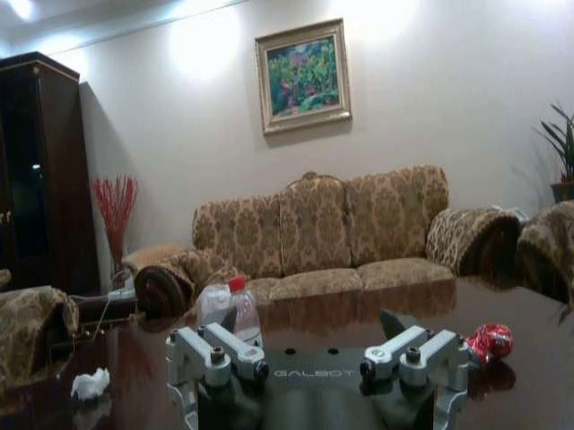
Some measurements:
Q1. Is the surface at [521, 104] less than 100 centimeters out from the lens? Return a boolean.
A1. False

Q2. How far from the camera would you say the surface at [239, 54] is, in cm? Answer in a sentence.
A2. Seen from the camera, the surface at [239, 54] lies at a depth of 271.1 centimeters.

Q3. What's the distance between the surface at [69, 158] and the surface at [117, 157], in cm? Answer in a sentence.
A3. A straight line from the surface at [69, 158] to the surface at [117, 157] would be 39.0 centimeters long.

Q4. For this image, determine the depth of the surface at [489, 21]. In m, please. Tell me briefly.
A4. The surface at [489, 21] sits 2.413 meters from the camera.

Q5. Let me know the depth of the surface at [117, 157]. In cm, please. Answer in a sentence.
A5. The distance from the camera to the surface at [117, 157] is 290.2 centimeters.

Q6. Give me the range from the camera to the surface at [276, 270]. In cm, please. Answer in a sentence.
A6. The distance between the lens and the surface at [276, 270] is 230.7 centimeters.

